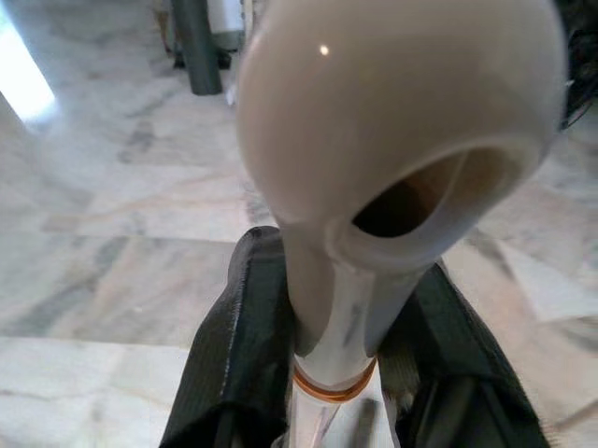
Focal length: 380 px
Which has the larger distance to the camera, the spot at (125, 399) or the spot at (268, 277)?
=> The spot at (125, 399).
Camera-to-spot at (159, 236) range (cm)? No need to be exact.
=> Around 101 cm.
Given 8 cm, is the handle seen at (374, 140) nearer the camera than that?
=> Yes.
Give me the depth of the spot at (324, 164). In cm, please. No need to be exact.
=> Around 5 cm.
